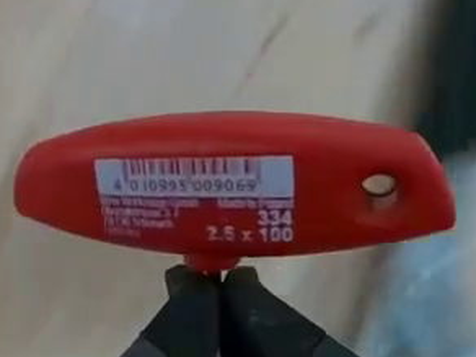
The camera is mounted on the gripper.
grip width for the red T-handle hex key: 2.5 centimeters
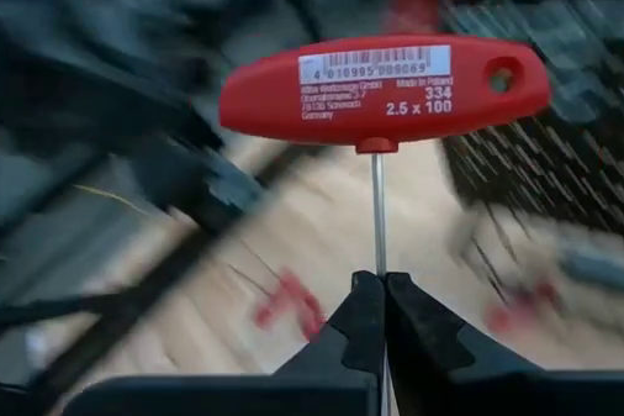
grip width for the red crossbar handle: 2.8 centimeters
